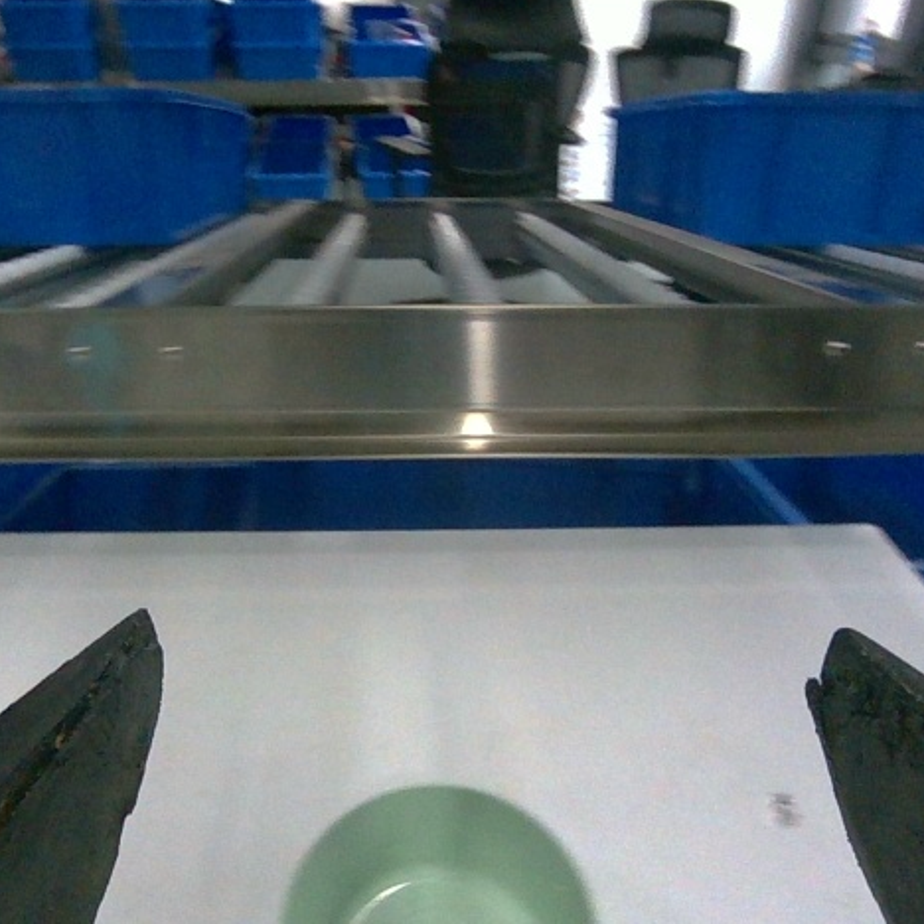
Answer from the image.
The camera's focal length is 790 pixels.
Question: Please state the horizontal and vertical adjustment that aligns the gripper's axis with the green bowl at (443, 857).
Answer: left 1 millimeter and down 259 millimeters

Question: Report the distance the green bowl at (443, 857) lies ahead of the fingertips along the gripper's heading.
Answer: 141 millimeters

